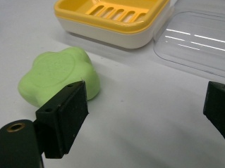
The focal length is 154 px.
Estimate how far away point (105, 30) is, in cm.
16.0
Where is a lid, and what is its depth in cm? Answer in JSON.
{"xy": [222, 49], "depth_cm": 15.9}
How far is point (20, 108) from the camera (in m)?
0.15
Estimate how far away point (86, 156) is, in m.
0.12
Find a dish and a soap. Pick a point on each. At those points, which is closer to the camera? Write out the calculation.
Dish: pixel (114, 20), depth ≈ 15.2 cm
Soap: pixel (59, 74), depth ≈ 12.0 cm
Depths: 12.0 < 15.2
Closer: soap
